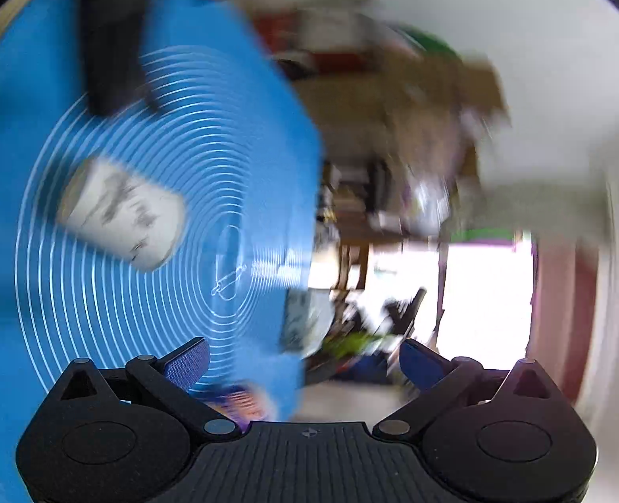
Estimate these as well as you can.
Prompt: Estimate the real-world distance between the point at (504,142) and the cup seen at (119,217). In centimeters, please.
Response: approx. 196.3 cm

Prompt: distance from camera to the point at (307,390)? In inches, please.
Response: approx. 65.3 in

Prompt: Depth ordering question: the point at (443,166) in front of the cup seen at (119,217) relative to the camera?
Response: no

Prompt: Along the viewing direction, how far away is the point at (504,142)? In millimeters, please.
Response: approx. 1455 mm

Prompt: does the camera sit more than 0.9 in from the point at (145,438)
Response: yes

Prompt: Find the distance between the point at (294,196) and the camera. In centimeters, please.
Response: approx. 57.8 cm

